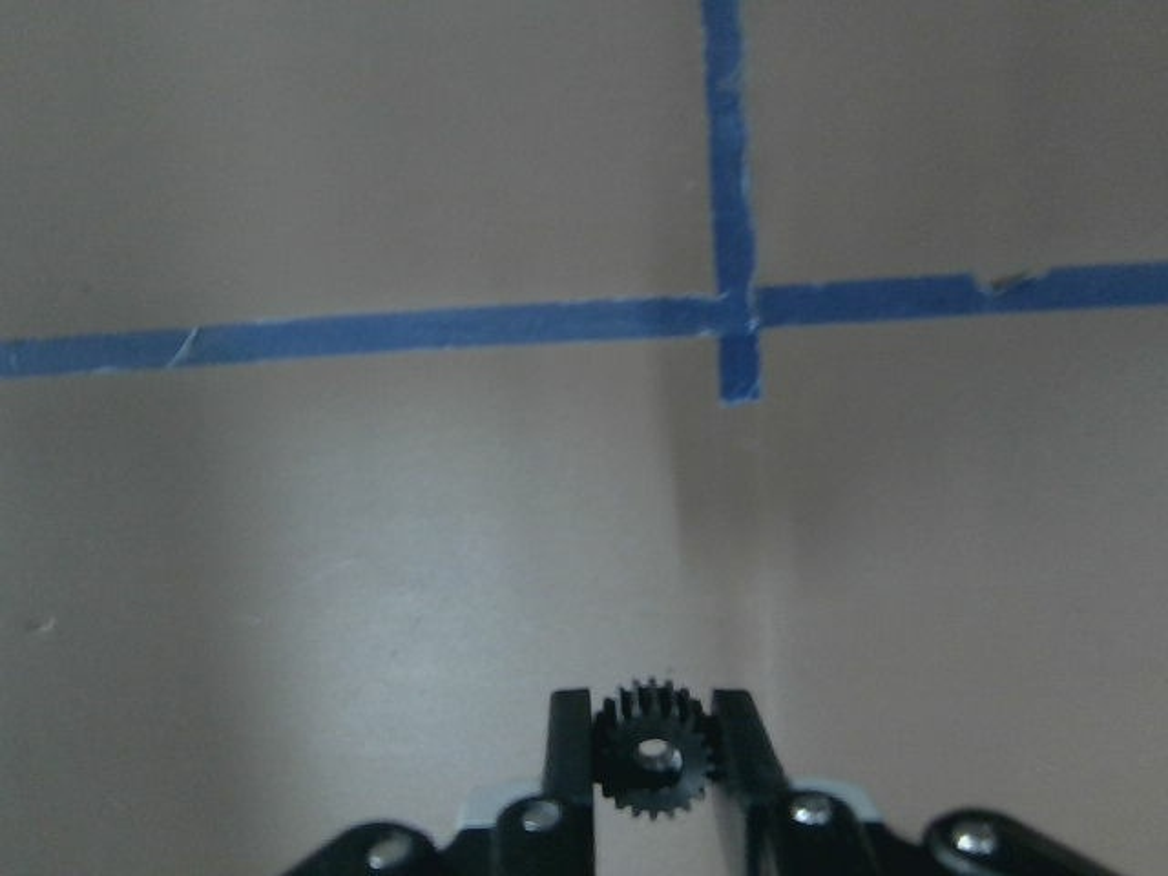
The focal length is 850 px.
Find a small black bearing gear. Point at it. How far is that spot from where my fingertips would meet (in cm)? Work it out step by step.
Where the fingertips would meet: at (650, 743), depth: about 16.0 cm
Small black bearing gear: at (650, 730), depth: about 14.3 cm
Ahead = object depth - fingertip depth = 14.3 - 16.0 = -1.7 cm
Right of the fingertips: about -0.1 cm
Down from the fingertips: about -0.8 cm
Distance = sqrt(ahead^2 + right^2 + down^2) = sqrt((-1.7)^2 + (-0.1)^2 + (-0.8)^2) = 1.9 cm
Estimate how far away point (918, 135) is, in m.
0.19
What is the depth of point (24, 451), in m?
0.22
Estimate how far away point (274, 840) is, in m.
0.23
